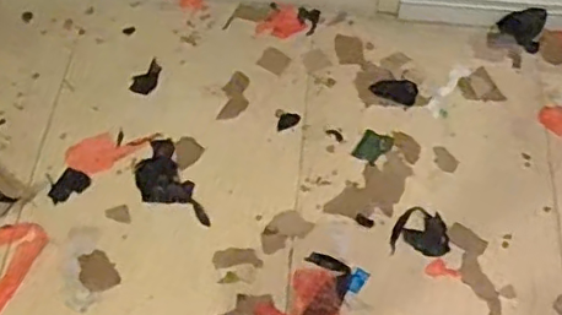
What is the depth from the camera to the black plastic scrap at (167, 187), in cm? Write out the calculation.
Opposite edges: (168, 138), (205, 226)
Actual span parallel to the image plane ≈ 18.9 cm
Span in pixels = √((205 − 168)² + (226 − 138)²) = 95 px
Focal length ≈ 700 px
Distance from the camera = focal length × actual span ÷ span in pixels = 700 × 18.9 ÷ 95 = 139.3 cm
